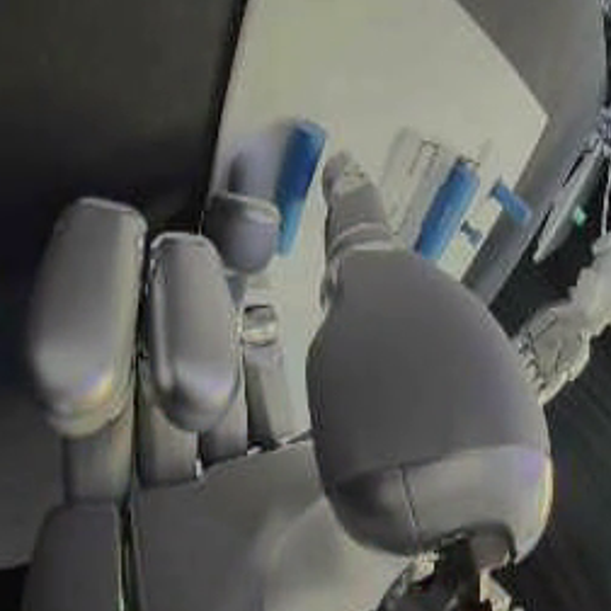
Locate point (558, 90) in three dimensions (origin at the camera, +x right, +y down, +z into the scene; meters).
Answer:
(0.315, -0.201, 0.293)

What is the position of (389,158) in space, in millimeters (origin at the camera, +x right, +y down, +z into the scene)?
(50, -69, 182)

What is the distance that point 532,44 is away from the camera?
0.669ft

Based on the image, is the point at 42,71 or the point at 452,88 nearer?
the point at 42,71

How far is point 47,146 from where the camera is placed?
0.263ft

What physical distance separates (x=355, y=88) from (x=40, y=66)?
0.421ft

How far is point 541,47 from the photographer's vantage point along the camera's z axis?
8.52 inches

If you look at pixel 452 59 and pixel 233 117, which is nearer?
pixel 233 117

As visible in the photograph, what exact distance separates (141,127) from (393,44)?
0.119 m

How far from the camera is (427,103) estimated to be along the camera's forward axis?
172mm

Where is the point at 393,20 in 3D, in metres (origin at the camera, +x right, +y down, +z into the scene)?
(0.043, -0.105, 0.125)

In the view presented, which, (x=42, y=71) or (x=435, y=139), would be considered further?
(x=435, y=139)

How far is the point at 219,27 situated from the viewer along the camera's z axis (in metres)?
0.091

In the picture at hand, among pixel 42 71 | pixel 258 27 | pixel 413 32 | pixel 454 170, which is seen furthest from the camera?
pixel 454 170

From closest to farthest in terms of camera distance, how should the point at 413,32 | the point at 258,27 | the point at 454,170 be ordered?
the point at 258,27 < the point at 413,32 < the point at 454,170

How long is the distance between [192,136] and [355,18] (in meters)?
0.079

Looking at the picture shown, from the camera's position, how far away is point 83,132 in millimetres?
85

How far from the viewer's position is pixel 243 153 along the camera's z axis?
126 millimetres

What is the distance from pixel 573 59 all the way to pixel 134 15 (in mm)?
467

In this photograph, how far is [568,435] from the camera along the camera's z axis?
4.330 ft

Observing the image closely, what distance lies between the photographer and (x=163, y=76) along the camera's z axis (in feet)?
0.298

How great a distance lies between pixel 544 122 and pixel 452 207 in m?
0.254
